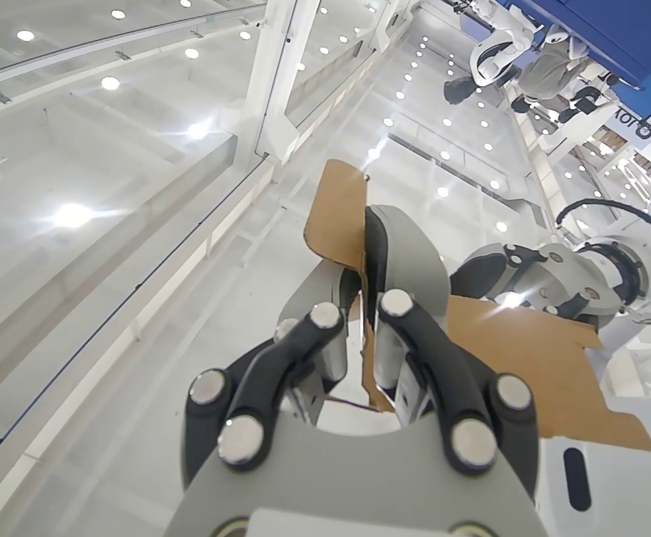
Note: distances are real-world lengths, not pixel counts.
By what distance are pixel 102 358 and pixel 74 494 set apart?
3.658 ft

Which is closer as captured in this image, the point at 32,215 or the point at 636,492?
the point at 636,492

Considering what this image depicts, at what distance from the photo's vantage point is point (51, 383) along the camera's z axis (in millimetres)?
2651

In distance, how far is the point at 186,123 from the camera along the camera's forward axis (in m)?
4.317

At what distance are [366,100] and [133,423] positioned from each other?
6.296 metres

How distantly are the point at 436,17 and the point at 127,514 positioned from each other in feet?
29.412

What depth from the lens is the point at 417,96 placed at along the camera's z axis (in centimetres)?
632.5

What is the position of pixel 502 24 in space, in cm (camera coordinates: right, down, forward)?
(105.9, -144.5, 156.9)

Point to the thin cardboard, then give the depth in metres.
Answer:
(337, 210), 0.126 metres

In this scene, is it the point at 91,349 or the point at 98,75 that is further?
the point at 98,75

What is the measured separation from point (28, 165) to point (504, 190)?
7.016 m

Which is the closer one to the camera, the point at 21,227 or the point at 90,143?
the point at 21,227

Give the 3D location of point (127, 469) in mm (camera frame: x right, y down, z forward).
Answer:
(-1685, 1718, 2890)

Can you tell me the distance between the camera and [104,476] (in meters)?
2.826

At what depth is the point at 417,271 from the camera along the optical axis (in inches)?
3.90

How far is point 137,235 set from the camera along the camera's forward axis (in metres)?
3.710

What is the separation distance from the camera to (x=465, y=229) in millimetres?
4922

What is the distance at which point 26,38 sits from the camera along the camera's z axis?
339.9cm
